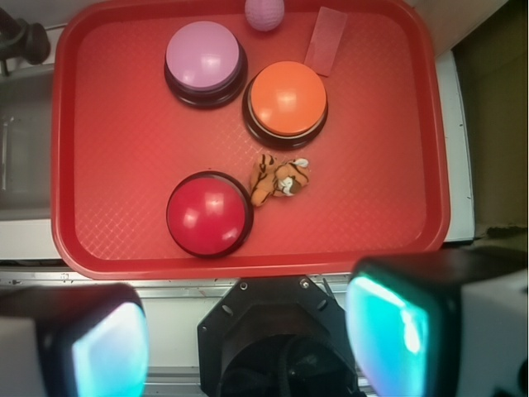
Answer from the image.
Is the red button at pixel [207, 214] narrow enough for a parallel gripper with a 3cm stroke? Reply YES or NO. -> NO
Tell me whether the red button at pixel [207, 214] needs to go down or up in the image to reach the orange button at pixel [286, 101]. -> up
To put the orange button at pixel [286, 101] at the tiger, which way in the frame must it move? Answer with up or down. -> down
